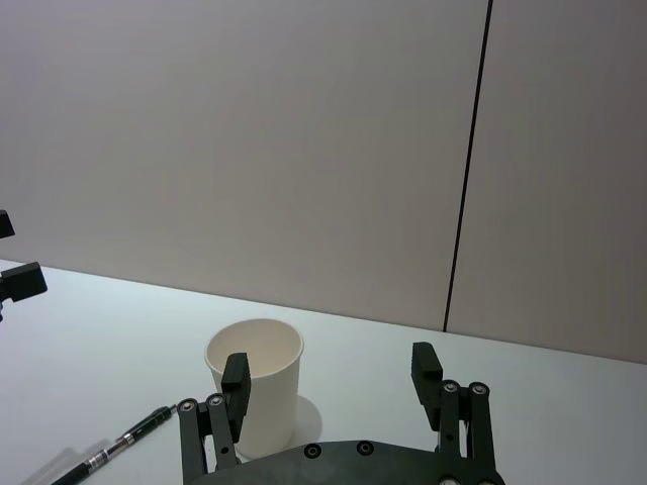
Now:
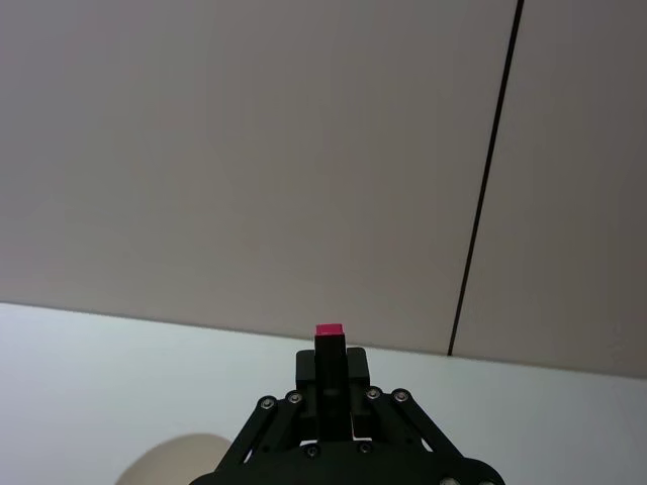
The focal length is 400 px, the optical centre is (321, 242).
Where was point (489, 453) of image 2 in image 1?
hidden
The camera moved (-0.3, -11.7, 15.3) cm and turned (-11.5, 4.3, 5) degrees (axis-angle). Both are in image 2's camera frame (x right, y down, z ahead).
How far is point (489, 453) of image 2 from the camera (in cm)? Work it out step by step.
Same point in image 1: hidden, so can't triangulate
Depth by eye ≈ 32.9 cm
